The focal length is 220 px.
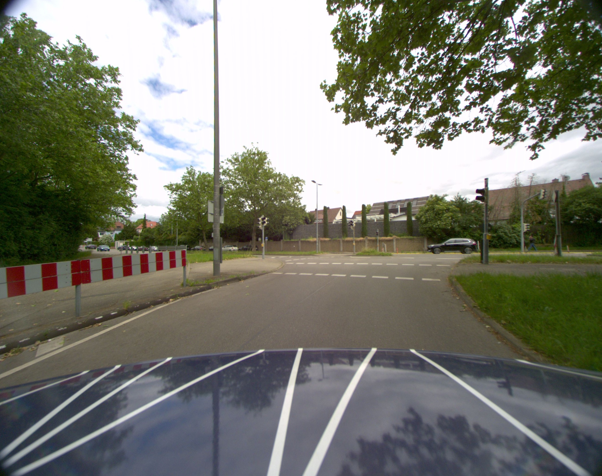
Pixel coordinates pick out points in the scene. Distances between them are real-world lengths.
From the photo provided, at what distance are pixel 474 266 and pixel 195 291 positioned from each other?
1073cm

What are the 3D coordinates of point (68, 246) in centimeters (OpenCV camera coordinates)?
(-1942, 73, 1821)

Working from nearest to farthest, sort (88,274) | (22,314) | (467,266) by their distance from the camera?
(88,274), (22,314), (467,266)

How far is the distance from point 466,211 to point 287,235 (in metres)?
29.0

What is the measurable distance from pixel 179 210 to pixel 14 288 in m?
33.6

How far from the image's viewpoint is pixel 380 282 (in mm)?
7331

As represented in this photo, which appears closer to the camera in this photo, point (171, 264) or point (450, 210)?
point (171, 264)

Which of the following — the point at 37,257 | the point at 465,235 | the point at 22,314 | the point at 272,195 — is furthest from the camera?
the point at 465,235

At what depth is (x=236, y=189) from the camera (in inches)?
1183

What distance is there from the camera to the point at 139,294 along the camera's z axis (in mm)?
7091

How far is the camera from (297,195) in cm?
3031

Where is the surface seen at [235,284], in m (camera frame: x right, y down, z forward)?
(-2.35, 1.64, 7.77)

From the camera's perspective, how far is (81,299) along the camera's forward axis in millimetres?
6881

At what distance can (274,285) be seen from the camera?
7485mm

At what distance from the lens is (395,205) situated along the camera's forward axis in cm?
5970

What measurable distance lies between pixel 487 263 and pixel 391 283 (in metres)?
4.69

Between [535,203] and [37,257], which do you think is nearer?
[37,257]

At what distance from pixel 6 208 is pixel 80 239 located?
9.31 metres

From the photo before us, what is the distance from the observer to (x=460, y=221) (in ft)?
92.7

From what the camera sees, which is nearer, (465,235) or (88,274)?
(88,274)

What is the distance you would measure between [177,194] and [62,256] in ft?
57.5

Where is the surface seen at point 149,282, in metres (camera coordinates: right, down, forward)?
(-6.43, 1.87, 9.24)

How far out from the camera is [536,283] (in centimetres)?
513
